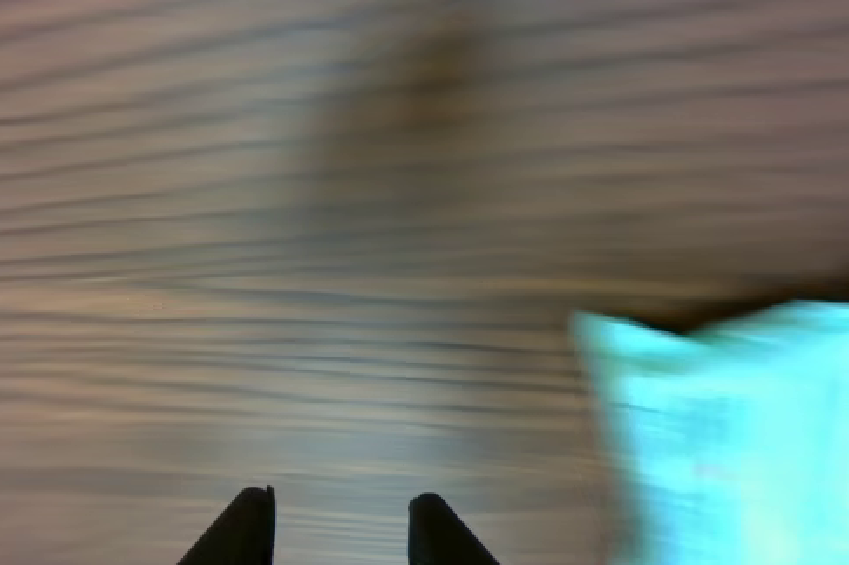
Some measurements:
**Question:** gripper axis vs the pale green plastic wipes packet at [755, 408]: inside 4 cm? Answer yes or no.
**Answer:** no

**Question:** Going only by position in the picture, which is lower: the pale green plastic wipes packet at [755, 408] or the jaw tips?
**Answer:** the jaw tips

